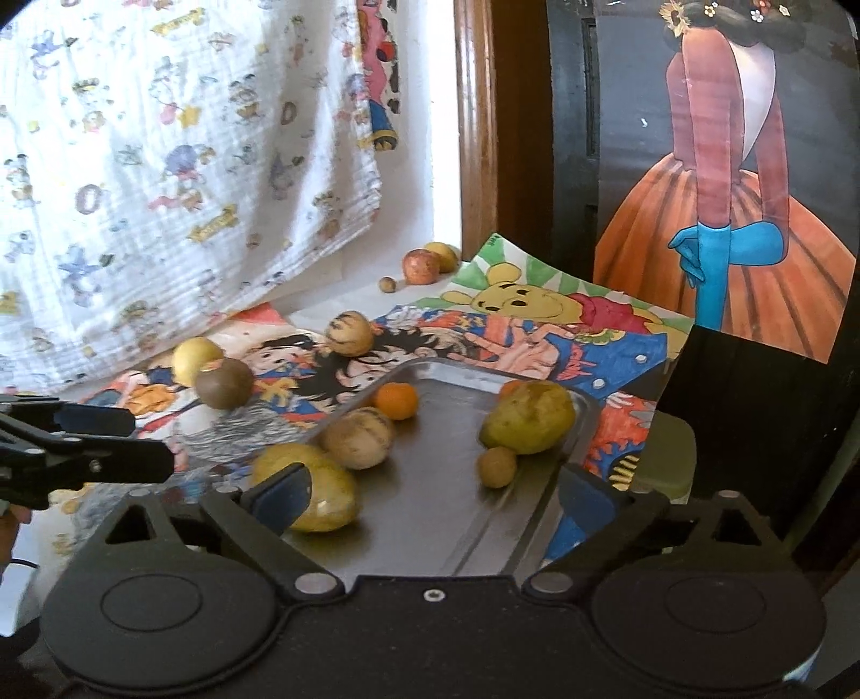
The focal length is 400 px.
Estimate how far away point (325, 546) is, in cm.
22.9
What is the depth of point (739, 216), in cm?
56.8
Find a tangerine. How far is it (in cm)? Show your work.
Pixel: (395, 401)
Endpoints: (374, 401), (418, 401)
Size in pixels = 418 - 374 = 44 px
Actual size ≈ 3.8 cm
Distance from the camera = focal length × actual size / size in pixels = 400 × 3.8 / 44 = 34.5 cm
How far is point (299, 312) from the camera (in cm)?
58.4
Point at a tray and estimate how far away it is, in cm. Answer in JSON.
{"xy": [428, 518], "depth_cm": 24.9}
